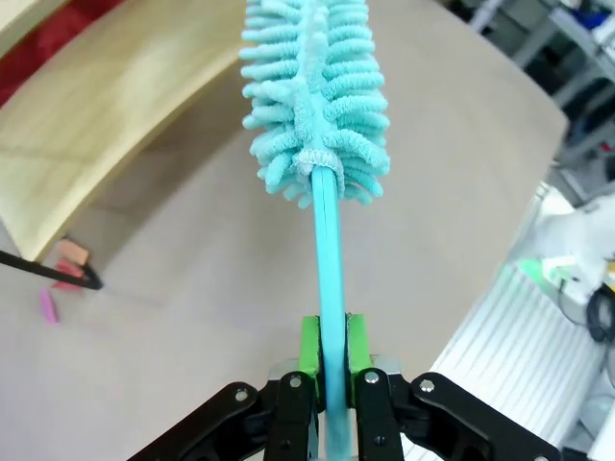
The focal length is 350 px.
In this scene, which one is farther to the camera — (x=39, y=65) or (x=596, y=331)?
(x=596, y=331)

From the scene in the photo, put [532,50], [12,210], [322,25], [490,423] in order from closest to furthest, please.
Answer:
[490,423] < [322,25] < [12,210] < [532,50]

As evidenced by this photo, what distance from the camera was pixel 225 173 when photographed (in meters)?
0.448

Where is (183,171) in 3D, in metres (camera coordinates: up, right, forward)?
(0.088, -0.173, 0.442)

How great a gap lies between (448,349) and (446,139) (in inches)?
14.12

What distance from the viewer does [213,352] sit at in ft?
1.286

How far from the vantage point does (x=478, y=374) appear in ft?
1.851

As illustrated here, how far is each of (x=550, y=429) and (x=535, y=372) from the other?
0.159 m

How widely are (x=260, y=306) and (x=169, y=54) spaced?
30.4cm

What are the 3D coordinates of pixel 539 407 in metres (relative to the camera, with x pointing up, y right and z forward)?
(-0.360, 0.480, 0.562)

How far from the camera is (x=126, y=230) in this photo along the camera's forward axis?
0.413m

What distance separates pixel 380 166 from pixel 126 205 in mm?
391

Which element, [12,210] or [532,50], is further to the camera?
[532,50]

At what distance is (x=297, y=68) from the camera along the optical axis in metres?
0.138

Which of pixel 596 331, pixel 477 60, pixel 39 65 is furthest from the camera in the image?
pixel 596 331

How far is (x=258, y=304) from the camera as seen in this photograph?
1.355ft

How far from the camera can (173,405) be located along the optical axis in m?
0.368

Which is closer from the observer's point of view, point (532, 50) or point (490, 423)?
point (490, 423)

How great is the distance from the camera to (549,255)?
60.1 cm

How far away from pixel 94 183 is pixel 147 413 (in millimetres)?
283

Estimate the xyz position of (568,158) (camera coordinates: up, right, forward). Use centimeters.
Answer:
(43.2, 142.0, 153.3)

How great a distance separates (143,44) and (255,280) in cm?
30.5

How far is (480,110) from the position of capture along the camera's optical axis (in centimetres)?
53.1
